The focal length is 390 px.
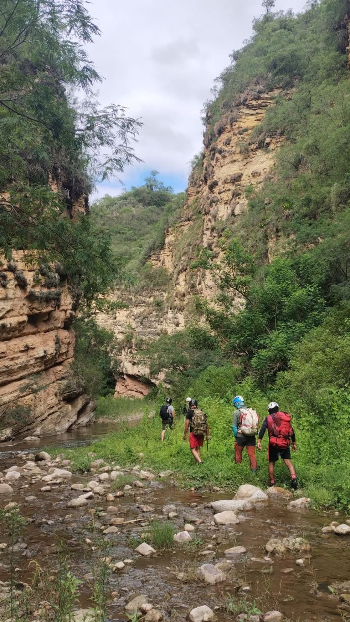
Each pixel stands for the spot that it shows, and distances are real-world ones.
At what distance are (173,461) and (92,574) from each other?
581 centimetres

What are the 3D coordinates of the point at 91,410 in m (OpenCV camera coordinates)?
(-5.45, 6.55, 25.80)

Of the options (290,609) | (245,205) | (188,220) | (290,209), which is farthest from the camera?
(188,220)

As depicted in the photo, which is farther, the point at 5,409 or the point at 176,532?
the point at 5,409

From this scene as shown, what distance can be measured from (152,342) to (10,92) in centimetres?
2172

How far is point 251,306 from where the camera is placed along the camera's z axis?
17.4 metres

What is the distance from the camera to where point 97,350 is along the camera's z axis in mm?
38132

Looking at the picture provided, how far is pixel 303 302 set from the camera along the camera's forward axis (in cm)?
1486

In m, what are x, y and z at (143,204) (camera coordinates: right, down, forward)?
(-5.61, -19.04, 69.49)

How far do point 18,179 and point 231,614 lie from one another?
8243mm

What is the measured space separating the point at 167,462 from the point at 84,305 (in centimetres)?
2151

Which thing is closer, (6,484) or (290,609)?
(290,609)

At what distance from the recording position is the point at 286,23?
38477 mm

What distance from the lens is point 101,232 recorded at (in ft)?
21.8

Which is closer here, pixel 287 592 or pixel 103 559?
pixel 287 592

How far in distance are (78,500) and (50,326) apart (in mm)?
15922

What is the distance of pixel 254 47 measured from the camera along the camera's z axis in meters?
38.9

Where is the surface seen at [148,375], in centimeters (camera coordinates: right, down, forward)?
(-229, 549, 3355)

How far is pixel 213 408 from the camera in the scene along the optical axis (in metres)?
12.2

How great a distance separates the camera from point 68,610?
254cm

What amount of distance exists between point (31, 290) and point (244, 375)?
11.0 m

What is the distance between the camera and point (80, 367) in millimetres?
25027

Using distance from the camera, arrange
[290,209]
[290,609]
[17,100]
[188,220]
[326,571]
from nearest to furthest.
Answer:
[290,609], [326,571], [17,100], [290,209], [188,220]
